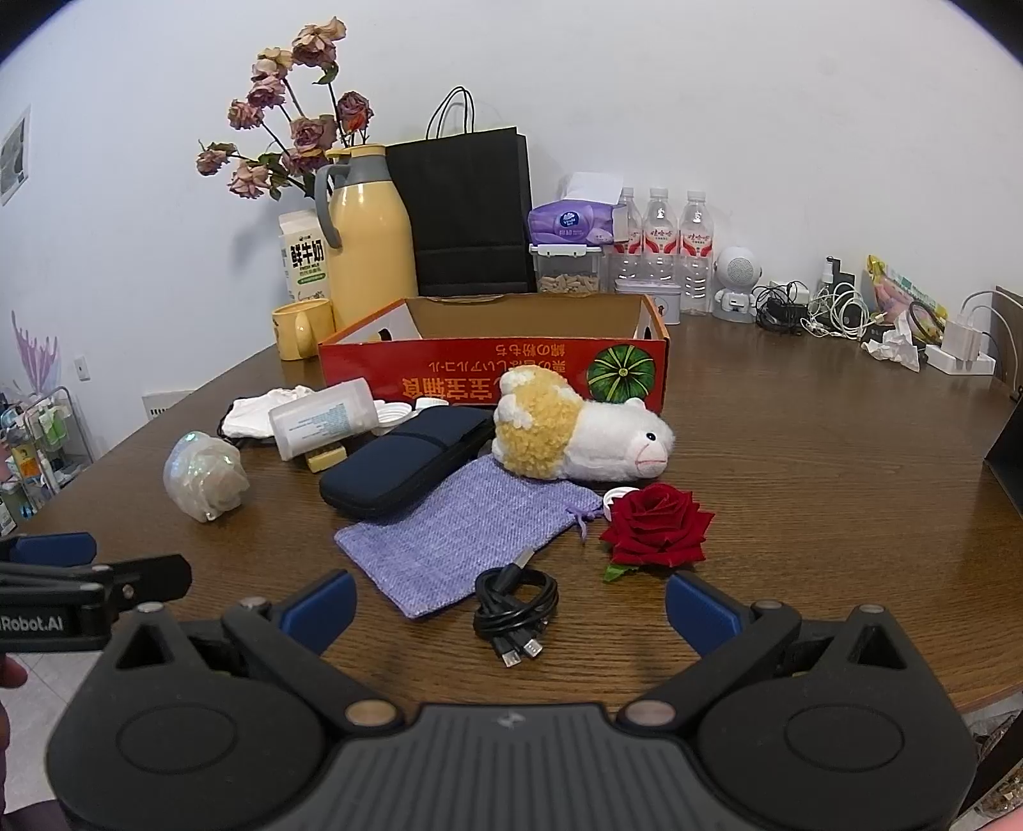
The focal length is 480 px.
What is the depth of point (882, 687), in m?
0.049
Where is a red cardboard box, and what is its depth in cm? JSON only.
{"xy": [442, 347], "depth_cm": 40.6}
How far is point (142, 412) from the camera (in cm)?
118.8
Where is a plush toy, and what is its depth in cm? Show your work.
Pixel: (552, 434)
Edge pixels: (494, 415), (672, 445)
Apparent size = √((672 − 494)² + (445 − 415)²) = 181 px
Actual size ≈ 11.7 cm
Depth = focal length × actual size / apparent size = 480 × 11.7 / 181 = 31.0 cm
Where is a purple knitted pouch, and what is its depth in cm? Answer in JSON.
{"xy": [484, 514], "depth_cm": 29.0}
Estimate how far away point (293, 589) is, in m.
0.243
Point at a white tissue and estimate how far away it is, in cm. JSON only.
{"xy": [896, 347], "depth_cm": 53.4}
